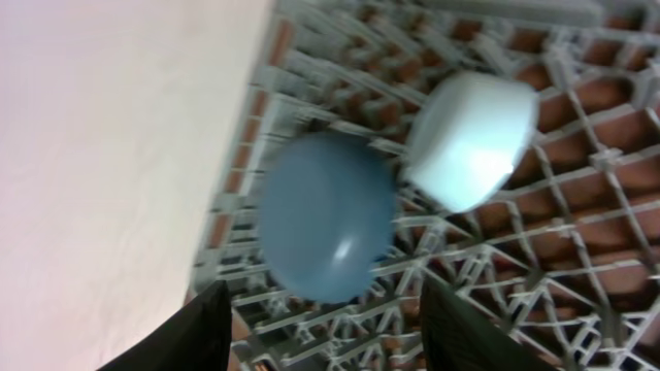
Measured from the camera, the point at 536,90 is 11.9 inches away.
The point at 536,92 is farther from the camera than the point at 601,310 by 1.7 inches.
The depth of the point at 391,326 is 15.1 inches.
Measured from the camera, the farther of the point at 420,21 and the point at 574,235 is the point at 420,21.
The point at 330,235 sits 12.6 inches from the camera.
